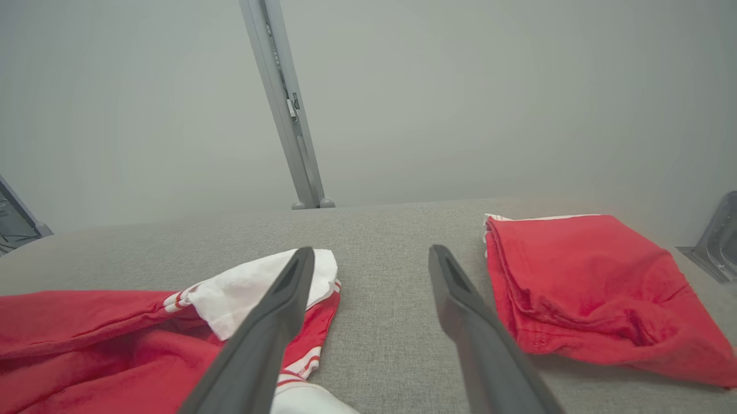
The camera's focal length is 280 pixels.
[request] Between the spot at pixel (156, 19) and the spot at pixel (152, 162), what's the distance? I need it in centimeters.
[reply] The Euclidean distance from the spot at pixel (156, 19) to the spot at pixel (152, 162) measures 34 centimeters.
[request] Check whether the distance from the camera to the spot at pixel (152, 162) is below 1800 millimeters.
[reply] yep
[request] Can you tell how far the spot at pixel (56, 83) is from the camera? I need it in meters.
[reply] The camera is separated from the spot at pixel (56, 83) by 0.65 meters.
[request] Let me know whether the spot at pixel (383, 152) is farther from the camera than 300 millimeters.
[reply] yep
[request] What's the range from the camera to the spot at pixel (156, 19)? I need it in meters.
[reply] Seen from the camera, the spot at pixel (156, 19) lies at a depth of 0.55 meters.
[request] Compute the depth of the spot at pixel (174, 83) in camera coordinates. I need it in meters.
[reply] Seen from the camera, the spot at pixel (174, 83) lies at a depth of 0.62 meters.
